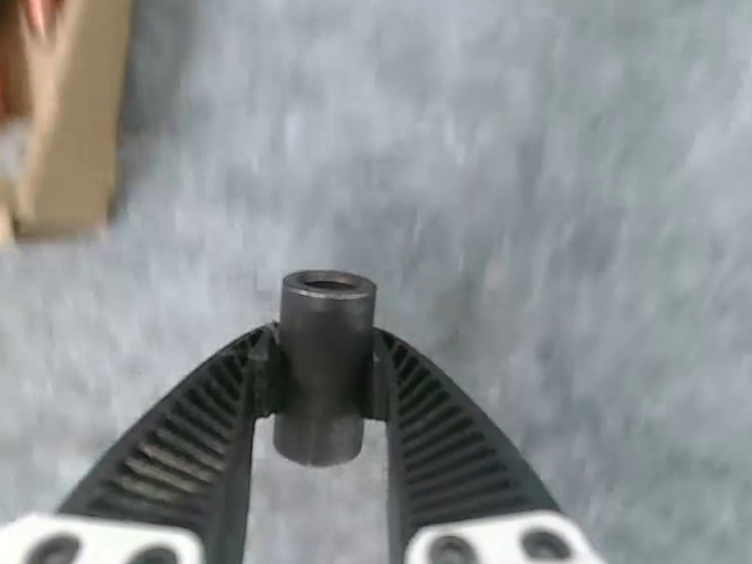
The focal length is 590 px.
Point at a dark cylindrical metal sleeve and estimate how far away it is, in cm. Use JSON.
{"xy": [326, 326], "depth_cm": 11.1}
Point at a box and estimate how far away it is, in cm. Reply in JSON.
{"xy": [33, 176], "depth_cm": 11.9}
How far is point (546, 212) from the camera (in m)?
0.150
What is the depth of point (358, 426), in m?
0.118
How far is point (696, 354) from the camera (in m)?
0.150
